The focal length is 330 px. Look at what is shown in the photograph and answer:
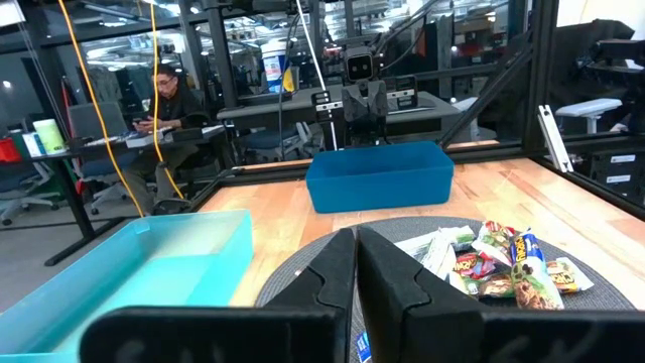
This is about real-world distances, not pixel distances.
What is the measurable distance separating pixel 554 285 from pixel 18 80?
5.127 m

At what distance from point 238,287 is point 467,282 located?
0.265m

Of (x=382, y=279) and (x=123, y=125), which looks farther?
(x=123, y=125)

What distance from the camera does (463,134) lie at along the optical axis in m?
0.829

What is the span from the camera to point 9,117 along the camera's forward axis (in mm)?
3691

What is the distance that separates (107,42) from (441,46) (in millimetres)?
3723

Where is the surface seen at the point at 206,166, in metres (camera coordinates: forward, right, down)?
(3.139, -1.149, -0.172)

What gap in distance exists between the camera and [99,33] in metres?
3.618

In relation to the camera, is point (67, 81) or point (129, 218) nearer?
point (129, 218)

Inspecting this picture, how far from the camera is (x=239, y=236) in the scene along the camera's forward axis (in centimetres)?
42.1

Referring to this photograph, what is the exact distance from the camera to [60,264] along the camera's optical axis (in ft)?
8.349

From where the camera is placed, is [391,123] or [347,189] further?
[391,123]

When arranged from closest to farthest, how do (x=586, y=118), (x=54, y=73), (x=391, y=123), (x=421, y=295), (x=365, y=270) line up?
(x=421, y=295) < (x=365, y=270) < (x=391, y=123) < (x=586, y=118) < (x=54, y=73)

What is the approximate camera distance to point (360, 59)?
0.556m

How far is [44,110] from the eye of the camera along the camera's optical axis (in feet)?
12.319

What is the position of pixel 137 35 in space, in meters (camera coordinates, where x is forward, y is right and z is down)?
(3.684, -2.142, -1.698)

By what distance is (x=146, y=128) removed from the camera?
91.07 inches

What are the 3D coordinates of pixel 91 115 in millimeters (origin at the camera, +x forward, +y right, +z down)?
(3458, -2507, -742)

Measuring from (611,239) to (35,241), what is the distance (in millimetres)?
4071

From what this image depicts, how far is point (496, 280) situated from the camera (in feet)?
1.047

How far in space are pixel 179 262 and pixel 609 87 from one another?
1993mm

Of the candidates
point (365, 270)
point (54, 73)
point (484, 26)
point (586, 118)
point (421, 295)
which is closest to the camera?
point (421, 295)

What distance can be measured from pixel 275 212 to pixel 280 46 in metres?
1.005
